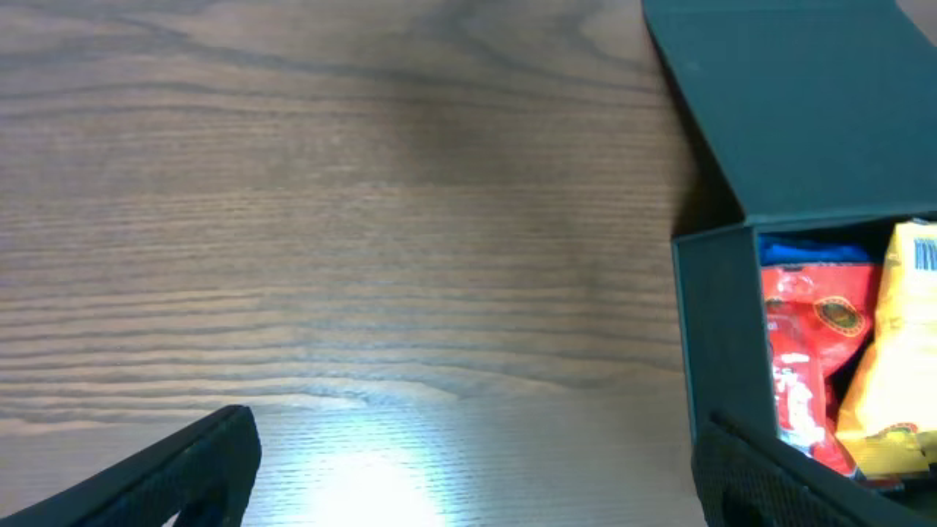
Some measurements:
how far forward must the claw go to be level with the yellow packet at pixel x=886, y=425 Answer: The remaining forward travel before the fingers are even with the yellow packet is 14.6 cm.
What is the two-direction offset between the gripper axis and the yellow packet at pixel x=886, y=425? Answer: The sideways and vertical offset from the gripper's axis to the yellow packet at pixel x=886, y=425 is 25.4 cm to the right and 14.3 cm down.
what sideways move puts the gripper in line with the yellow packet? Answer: With respect to the gripper tips, the lateral displacement of the yellow packet is 25.4 cm to the right.
